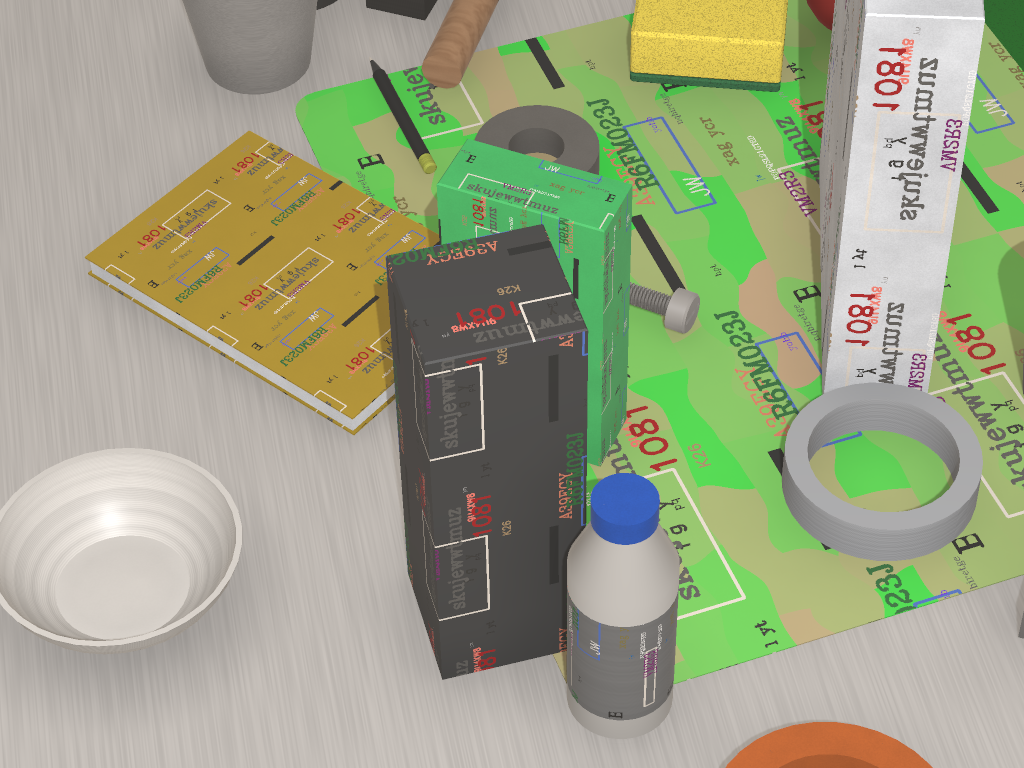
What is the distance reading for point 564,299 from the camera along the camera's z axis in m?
1.08

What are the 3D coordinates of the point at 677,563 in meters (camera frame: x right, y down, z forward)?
(0.073, 0.080, 1.127)

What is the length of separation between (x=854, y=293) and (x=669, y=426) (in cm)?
12.4

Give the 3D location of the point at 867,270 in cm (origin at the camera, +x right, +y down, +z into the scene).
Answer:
(17.5, -5.6, 125.3)

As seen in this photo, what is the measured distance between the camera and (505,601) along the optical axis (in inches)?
46.46

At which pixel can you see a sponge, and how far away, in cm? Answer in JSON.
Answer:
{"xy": [709, 43], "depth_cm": 148.0}

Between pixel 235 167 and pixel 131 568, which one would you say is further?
pixel 235 167

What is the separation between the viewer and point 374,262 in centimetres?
138.8

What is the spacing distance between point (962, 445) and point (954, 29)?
235mm

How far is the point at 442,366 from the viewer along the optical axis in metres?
1.05

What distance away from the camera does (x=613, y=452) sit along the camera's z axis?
130.9 cm

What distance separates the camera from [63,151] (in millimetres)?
1476

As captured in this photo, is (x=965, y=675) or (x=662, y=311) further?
(x=662, y=311)

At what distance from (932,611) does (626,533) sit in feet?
0.71

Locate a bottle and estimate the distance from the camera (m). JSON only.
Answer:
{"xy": [622, 612], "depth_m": 1.117}

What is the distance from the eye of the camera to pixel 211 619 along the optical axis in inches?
48.78

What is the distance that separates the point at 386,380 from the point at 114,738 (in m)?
0.25

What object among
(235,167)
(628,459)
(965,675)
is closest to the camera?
(965,675)

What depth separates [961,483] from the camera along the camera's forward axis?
1259 mm
